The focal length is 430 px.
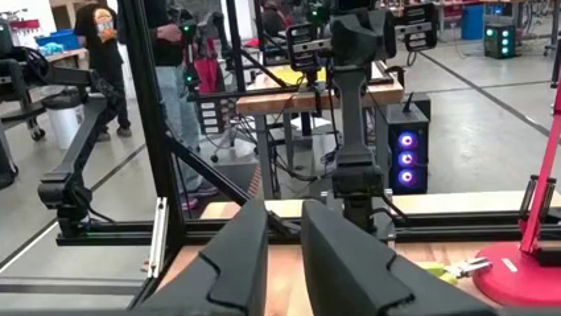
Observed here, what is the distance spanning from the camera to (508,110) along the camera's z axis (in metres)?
4.197

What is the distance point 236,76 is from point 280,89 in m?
0.311

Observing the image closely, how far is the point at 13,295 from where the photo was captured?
2088mm

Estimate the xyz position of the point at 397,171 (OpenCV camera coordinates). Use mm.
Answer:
(732, 81, 2766)

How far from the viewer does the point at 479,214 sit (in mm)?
826

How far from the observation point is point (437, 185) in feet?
9.429

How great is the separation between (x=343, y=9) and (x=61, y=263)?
7.714 ft

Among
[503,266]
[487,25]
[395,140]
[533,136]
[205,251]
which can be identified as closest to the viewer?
[205,251]

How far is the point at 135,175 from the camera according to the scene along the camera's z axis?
11.826 ft

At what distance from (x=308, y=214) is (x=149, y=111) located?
711 millimetres

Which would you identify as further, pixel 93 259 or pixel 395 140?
pixel 395 140

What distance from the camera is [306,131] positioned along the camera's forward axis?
3.458 m

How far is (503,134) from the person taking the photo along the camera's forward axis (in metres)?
3.613

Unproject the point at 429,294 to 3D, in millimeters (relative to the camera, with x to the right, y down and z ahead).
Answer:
(22, 20, 65)

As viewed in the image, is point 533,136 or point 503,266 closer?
point 503,266

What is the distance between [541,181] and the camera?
65.1cm

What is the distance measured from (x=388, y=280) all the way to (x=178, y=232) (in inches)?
32.52
